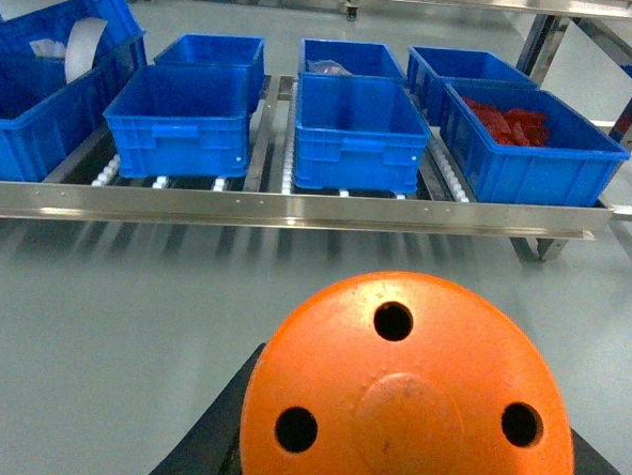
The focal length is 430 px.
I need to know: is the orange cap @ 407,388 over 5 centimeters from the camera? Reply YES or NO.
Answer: YES
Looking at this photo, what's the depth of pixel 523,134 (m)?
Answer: around 1.286 meters
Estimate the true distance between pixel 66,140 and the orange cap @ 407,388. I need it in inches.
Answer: around 50.7 inches
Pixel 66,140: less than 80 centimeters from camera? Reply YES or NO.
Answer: NO
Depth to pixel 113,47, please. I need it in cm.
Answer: around 144.0 centimeters
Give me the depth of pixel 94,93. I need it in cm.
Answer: around 128.1 centimeters
